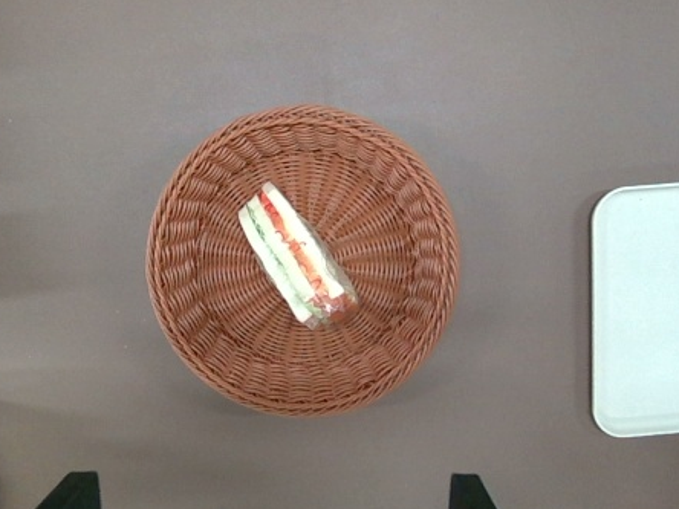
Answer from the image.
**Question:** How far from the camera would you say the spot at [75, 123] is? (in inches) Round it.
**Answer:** Around 23 inches.

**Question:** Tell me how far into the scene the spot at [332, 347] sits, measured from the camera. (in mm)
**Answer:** Maybe 606 millimetres.

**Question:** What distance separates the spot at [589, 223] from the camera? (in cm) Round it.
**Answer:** 61 centimetres, roughly.

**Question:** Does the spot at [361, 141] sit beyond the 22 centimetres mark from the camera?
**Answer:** yes

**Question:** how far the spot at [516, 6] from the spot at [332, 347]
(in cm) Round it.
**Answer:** It comes to 38 centimetres.

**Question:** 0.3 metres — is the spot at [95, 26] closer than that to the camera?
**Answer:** no

